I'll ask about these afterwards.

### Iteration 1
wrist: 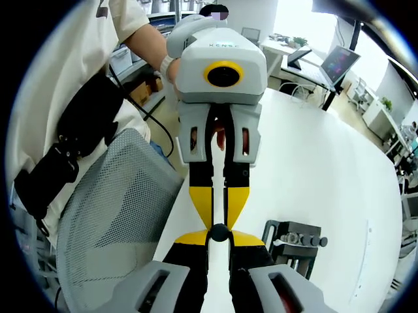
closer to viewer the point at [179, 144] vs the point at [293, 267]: The point at [179, 144].
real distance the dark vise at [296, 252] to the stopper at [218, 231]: 170 millimeters.
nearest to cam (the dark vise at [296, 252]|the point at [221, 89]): The point at [221, 89].

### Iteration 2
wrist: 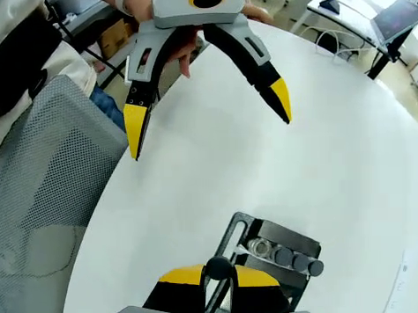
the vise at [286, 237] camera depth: 179 millimeters.
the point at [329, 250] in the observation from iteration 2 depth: 207 millimeters.
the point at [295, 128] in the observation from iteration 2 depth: 284 millimeters.
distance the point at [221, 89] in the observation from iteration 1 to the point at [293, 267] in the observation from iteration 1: 281 millimeters.
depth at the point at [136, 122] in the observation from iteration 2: 150 millimeters.
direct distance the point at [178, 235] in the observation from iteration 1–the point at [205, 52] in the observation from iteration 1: 272 millimeters.
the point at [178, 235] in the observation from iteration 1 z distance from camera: 232 millimeters.
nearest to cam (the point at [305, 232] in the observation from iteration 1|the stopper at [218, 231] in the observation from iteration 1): The stopper at [218, 231] in the observation from iteration 1.
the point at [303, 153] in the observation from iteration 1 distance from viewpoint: 328 millimeters.
